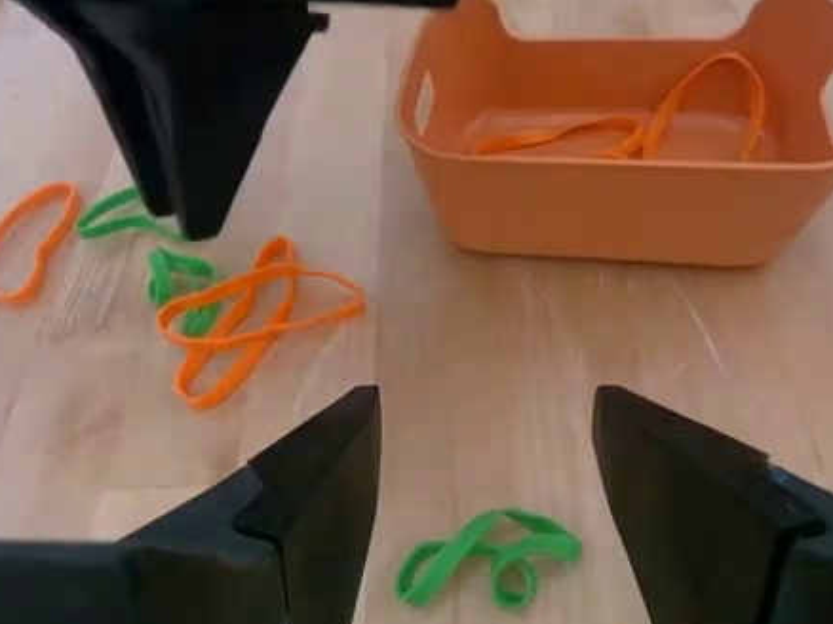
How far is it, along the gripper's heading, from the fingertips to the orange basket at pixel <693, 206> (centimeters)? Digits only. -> 10.1
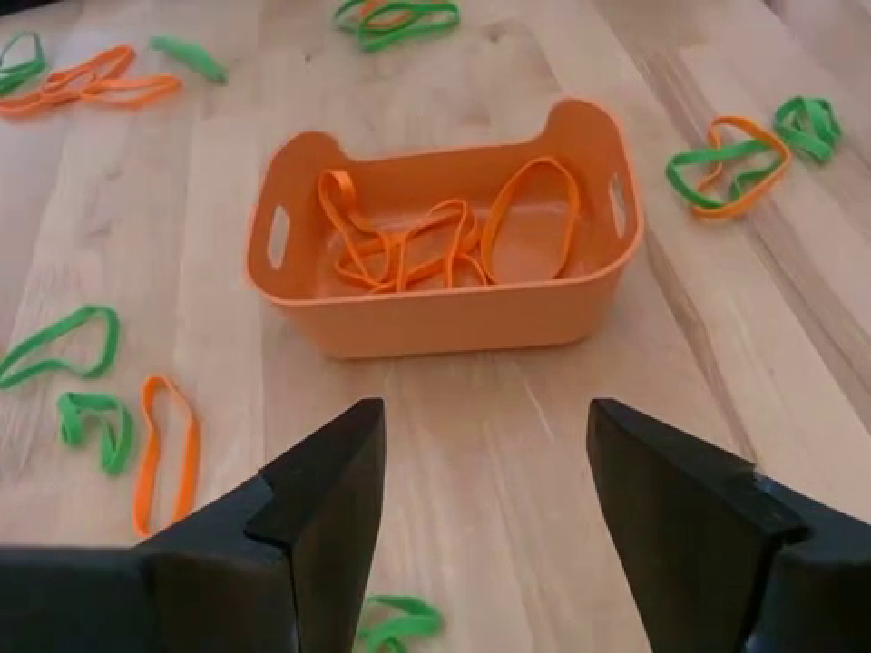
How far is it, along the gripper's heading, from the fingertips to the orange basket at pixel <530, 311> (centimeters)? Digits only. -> 11.5
